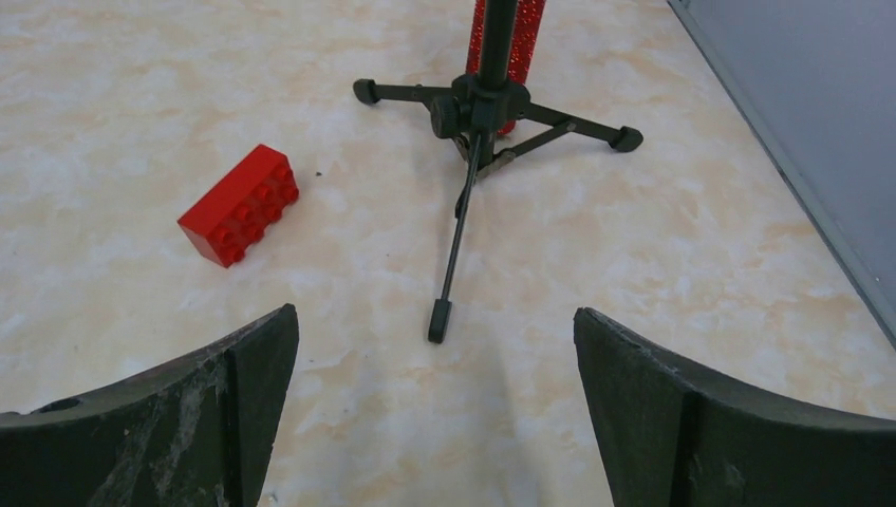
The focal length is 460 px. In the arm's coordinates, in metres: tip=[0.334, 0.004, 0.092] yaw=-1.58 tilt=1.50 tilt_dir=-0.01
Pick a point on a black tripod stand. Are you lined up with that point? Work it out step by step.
Black tripod stand: pixel (483, 100)
Going straight down, the gripper lands at: (434, 401)
Offset right in the picture ≈ 0.022 m
Offset up in the picture ≈ 0.125 m
Picture right, in the arm's axes = (cos(yaw), sin(yaw)) = (cos(-1.58), sin(-1.58)) = (-0.009, -1.000)
Picture up, in the arm's axes = (-sin(yaw), cos(yaw)) = (1.000, -0.009)
Move = offset right × picture right + offset up × picture up = 0.022 × (-0.009, -1.000) + 0.125 × (1.000, -0.009) = (0.125, -0.023) m
New position = tip + move = (0.334, 0.004) + (0.125, -0.023) = (0.459, -0.019) m
Distance to move = √(0.125² + (-0.023)²) = 0.127 m
Lined up (within 0.02 m)? 0.127 ≥ 0.02, so no
